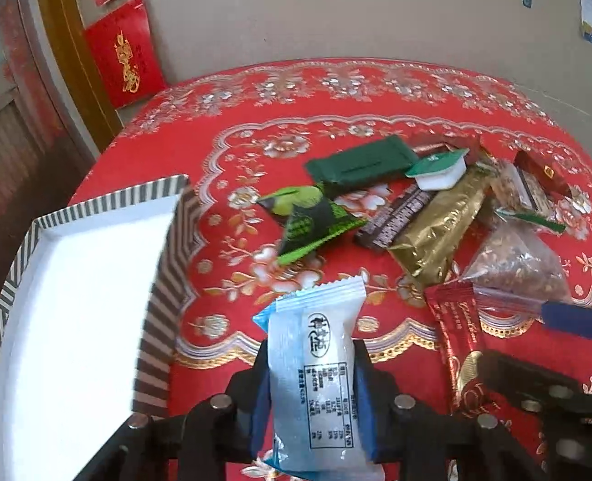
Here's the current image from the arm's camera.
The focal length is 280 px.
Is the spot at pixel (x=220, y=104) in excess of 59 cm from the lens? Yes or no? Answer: no
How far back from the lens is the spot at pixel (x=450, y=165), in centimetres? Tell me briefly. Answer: Around 18.4 cm.
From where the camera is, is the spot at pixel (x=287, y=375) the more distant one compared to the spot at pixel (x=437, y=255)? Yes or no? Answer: no
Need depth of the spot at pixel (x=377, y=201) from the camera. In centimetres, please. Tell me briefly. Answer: 21.9 cm.
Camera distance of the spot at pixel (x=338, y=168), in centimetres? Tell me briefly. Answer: About 22.9 cm from the camera.
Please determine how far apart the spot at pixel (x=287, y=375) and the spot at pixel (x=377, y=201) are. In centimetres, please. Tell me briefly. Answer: Roughly 16.5 cm.
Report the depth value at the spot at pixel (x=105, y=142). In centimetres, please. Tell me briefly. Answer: 56.2 cm.
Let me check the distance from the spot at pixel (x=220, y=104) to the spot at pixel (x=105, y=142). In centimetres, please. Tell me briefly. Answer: Around 41.4 cm.
